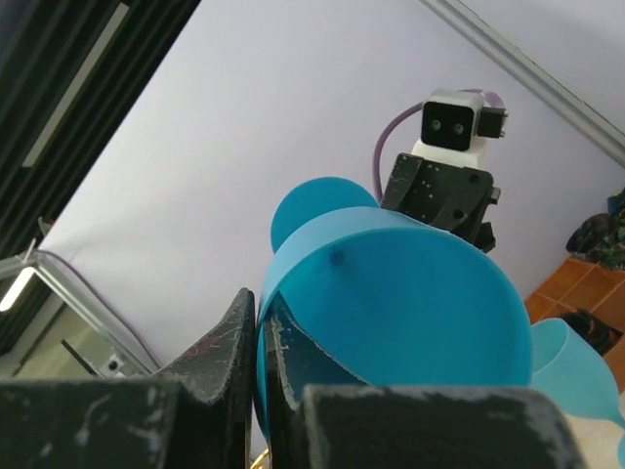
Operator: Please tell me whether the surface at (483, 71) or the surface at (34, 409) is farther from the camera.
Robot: the surface at (483, 71)
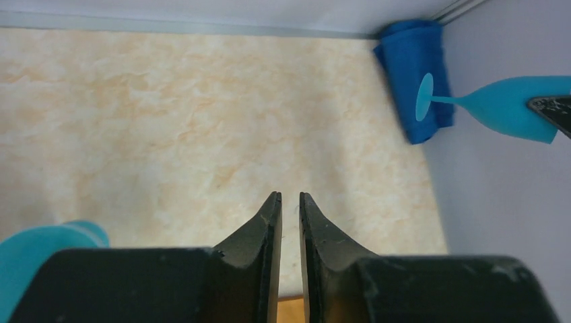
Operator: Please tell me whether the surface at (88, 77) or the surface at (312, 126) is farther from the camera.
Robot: the surface at (312, 126)
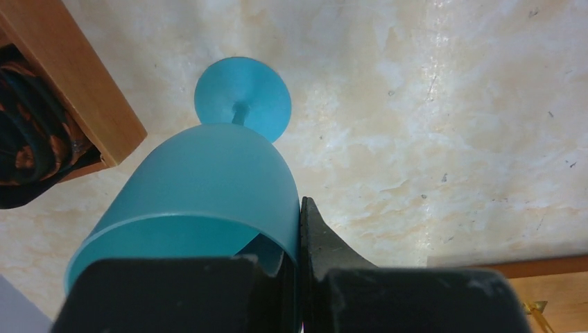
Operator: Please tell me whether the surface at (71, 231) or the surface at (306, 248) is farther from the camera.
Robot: the surface at (71, 231)
